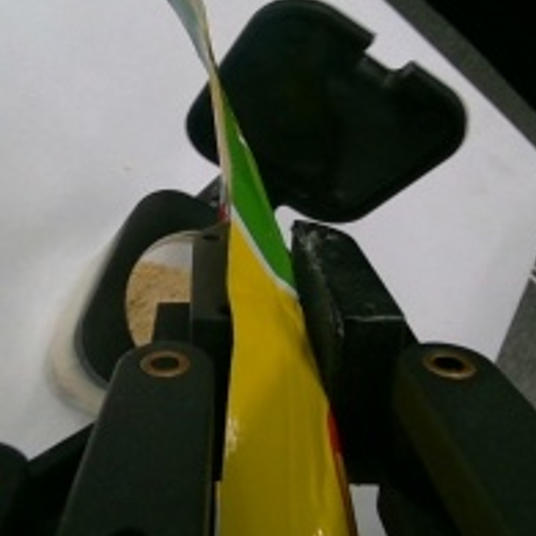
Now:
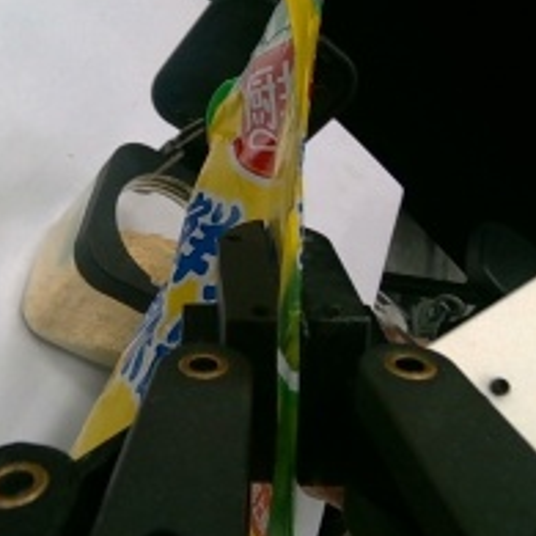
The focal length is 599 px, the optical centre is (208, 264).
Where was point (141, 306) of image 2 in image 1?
hidden
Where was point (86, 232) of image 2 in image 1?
[83, 319]
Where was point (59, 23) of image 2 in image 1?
out of view
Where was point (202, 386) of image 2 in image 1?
on the gripper
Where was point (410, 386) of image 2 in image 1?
on the gripper
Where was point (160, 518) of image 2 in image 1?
on the gripper
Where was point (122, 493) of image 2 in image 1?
on the gripper
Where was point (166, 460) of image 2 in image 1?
on the gripper
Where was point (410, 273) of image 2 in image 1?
out of view
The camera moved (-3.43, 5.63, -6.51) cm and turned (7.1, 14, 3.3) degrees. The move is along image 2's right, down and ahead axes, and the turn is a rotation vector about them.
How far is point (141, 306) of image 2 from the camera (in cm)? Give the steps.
In image 1: hidden, so can't triangulate
Depth by eye: about 24.4 cm
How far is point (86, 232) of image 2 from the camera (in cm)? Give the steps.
In image 1: (83, 319)
Lens distortion: small
Corrected for the turn = (83, 319) rotated by (-7.1, -14, -3.3) degrees = (-80, 416)
Disparity in y = 416 - 232 = 184 px
Pixels from centre = 416 - 264 = 152 px
Depth = (focal length * move down - pixels from centre * move ahead) / disparity = (599 * 5.63 - 152 * (-6.51)) / 184 = (3372.37 - (-989.52)) / 184 = 4361.89 / 184 = 23.7 cm
